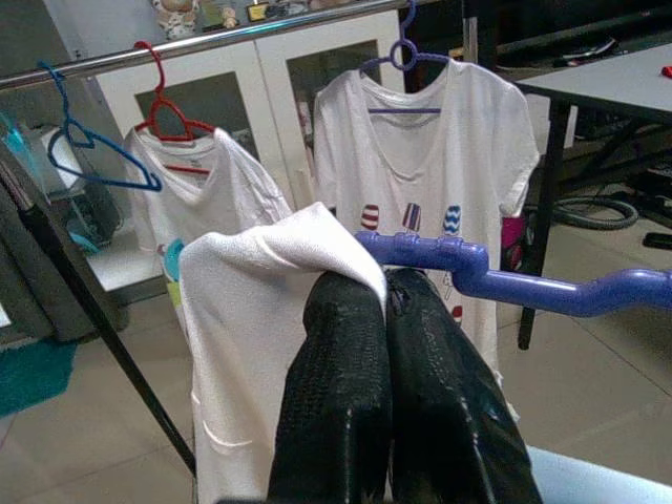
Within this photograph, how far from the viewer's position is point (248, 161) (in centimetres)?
55.7

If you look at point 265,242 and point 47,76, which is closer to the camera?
point 265,242

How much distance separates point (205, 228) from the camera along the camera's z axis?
662 mm

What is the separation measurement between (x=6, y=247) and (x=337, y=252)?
141.4 centimetres

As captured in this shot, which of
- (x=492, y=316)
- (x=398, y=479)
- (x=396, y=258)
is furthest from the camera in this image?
(x=492, y=316)

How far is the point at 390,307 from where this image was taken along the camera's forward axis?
77mm

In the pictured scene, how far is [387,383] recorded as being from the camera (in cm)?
6.1

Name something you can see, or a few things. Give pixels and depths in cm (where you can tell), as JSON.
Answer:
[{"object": "purple hanger", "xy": [503, 279]}, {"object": "T-shirt", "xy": [253, 315], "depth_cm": 11.8}]

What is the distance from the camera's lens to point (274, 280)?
0.109 m

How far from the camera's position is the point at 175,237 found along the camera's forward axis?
707mm

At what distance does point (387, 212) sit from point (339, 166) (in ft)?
0.377

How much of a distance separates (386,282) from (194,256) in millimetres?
62

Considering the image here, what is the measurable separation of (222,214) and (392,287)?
57.5cm

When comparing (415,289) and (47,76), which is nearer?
(415,289)

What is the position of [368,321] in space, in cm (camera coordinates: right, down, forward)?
(0.4, 1.1, 6.9)

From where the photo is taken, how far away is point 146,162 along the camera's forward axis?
0.646 meters

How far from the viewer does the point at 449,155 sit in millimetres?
647

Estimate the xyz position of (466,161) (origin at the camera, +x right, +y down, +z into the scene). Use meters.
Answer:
(0.189, -0.138, 0.646)
